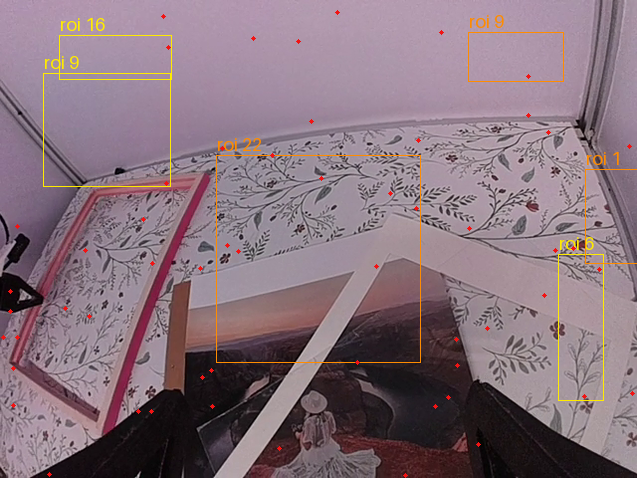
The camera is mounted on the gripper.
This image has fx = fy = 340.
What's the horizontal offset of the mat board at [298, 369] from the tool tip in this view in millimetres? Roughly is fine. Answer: 22mm to the left
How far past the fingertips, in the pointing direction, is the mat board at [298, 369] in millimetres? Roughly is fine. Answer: 168mm
